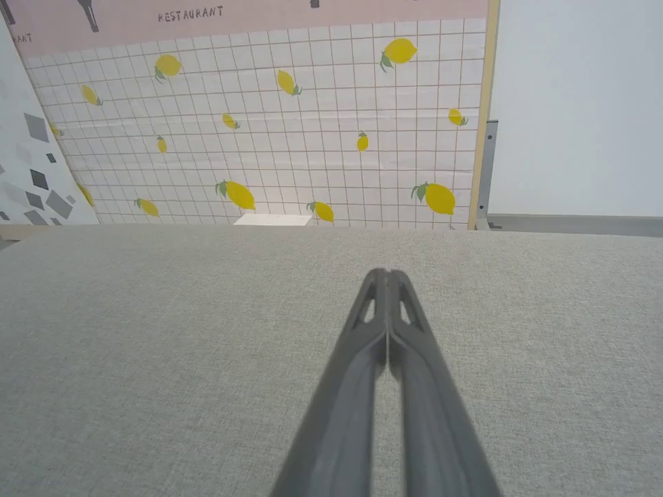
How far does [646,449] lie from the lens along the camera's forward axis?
0.163 meters

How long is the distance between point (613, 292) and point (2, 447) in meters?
0.475

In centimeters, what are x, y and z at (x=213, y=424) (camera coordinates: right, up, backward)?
(-7.4, -11.2, -22.4)

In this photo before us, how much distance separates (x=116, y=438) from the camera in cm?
22.7

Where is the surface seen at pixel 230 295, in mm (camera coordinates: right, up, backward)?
(-96, -45, -342)

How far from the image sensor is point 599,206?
3.053ft

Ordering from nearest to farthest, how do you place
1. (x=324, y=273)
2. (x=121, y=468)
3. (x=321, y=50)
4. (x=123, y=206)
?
1. (x=121, y=468)
2. (x=324, y=273)
3. (x=321, y=50)
4. (x=123, y=206)

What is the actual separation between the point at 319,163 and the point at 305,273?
2.111 feet

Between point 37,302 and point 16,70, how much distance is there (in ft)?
3.522

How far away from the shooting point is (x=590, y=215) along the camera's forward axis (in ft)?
3.131

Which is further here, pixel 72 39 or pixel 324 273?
pixel 72 39

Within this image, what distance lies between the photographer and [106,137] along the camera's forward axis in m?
1.100

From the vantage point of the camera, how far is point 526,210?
100.6 centimetres

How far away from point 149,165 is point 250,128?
37.8 centimetres

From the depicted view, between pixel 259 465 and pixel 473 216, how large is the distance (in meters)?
0.840

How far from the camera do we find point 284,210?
1063 mm

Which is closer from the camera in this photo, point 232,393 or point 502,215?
point 232,393

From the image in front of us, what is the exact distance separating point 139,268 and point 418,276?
0.313 meters

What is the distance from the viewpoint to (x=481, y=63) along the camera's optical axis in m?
0.716

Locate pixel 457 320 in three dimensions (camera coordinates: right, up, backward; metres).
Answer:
(0.102, -0.059, -0.267)

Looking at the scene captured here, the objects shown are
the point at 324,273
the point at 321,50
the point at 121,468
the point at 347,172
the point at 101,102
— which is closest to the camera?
the point at 121,468

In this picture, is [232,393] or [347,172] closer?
[232,393]

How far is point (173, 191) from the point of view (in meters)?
1.142
